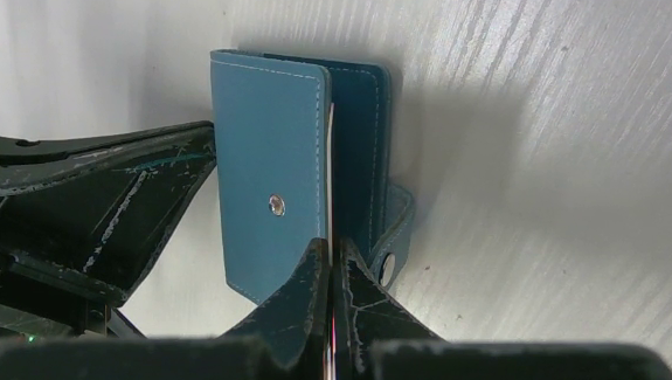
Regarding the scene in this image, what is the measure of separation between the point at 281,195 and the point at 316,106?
3.9 cm

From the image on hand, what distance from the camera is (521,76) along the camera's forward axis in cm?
14.5

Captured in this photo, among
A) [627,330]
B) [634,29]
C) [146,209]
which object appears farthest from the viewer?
[146,209]

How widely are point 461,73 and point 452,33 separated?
12mm

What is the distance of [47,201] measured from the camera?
0.195 meters

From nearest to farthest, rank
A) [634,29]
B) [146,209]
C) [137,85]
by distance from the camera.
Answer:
[634,29] → [146,209] → [137,85]

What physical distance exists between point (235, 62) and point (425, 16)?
7.0 centimetres

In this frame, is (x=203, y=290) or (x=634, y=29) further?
(x=203, y=290)

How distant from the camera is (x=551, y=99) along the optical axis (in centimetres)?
14.2

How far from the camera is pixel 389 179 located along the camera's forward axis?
182 mm

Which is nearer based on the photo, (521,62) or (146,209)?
(521,62)

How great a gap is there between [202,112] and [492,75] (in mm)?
138

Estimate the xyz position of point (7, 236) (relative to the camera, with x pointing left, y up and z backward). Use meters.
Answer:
(0.125, -0.018, -0.191)

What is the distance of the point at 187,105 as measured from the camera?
0.791ft

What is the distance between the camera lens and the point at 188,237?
274mm

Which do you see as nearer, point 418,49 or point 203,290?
point 418,49

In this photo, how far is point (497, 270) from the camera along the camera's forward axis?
16.7 centimetres

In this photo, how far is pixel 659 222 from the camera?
5.27 inches

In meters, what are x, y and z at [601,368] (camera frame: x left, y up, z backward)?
(-0.017, -0.012, -0.033)

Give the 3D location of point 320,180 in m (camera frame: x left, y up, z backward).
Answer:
(0.005, 0.003, -0.169)

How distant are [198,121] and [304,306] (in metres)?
0.152

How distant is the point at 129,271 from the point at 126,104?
3.94 inches

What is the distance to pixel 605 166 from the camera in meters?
0.138
